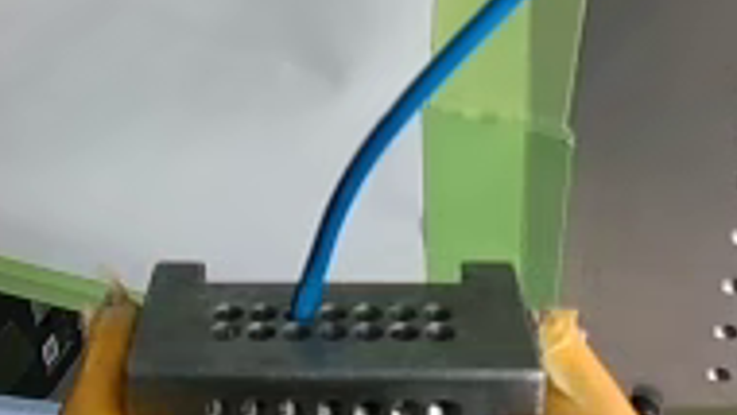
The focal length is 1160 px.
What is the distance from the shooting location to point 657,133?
0.315 metres

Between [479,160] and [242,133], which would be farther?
[242,133]

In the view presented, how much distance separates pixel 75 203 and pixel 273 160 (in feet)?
0.317

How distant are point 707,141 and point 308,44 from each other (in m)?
0.114

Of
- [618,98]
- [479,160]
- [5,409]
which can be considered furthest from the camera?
[5,409]

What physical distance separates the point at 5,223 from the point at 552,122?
0.235 metres

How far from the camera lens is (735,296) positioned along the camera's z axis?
0.345 metres

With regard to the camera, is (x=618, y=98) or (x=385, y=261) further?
(x=385, y=261)

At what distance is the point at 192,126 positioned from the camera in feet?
1.245

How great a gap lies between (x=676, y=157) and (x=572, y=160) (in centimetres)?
2.9

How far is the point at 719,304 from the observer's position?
1.148 ft

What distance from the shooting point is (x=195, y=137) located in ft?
1.255

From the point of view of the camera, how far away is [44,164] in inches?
16.71

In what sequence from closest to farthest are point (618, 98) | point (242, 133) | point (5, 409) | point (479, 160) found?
1. point (618, 98)
2. point (479, 160)
3. point (242, 133)
4. point (5, 409)

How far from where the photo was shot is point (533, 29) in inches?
12.03

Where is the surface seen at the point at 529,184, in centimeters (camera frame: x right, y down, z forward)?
(4.7, -0.7, 34.4)

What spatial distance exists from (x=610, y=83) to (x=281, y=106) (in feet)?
0.339

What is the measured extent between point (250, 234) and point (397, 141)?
79 mm

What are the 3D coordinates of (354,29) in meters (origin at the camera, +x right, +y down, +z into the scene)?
(-0.004, -0.050, 0.328)

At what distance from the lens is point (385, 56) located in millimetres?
331

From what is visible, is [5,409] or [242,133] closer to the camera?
[242,133]

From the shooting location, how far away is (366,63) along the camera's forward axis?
33.5 centimetres

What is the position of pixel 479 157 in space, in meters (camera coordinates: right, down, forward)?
(0.032, -0.015, 0.343)
